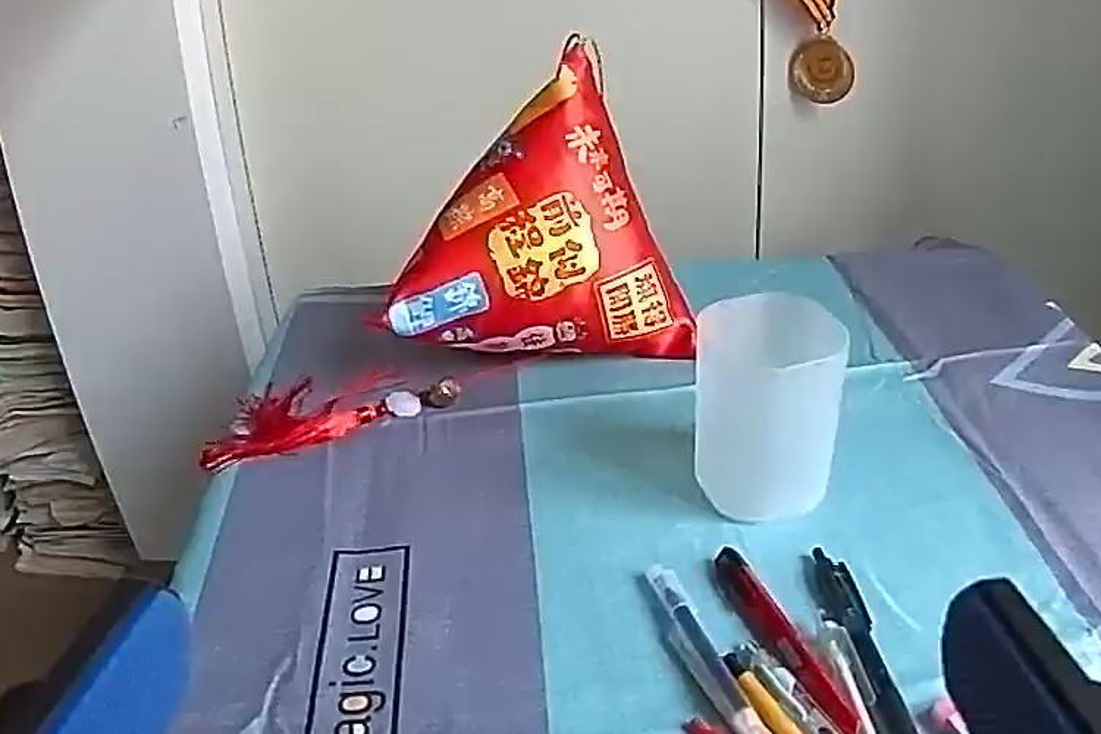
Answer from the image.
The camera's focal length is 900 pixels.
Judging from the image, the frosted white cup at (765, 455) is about 11.6 centimetres long.
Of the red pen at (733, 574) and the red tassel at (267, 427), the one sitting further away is the red tassel.
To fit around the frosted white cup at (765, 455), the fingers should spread 7.0 centimetres.
